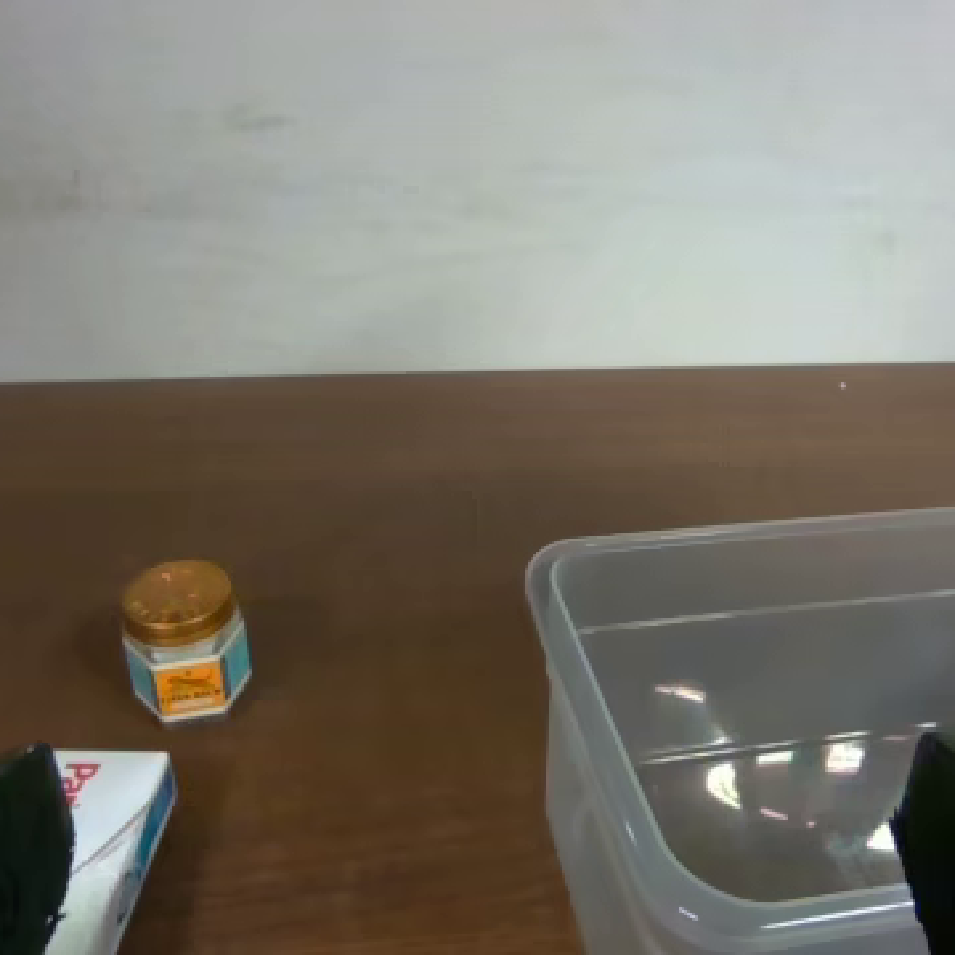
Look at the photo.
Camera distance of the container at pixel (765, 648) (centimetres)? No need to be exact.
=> Roughly 30 cm.
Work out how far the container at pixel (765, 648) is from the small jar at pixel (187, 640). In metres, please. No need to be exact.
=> About 0.20 m, straight-line.
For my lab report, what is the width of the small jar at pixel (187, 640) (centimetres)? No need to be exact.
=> Around 4 cm, I'd say.
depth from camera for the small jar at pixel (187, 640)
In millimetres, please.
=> It's 305 mm away.
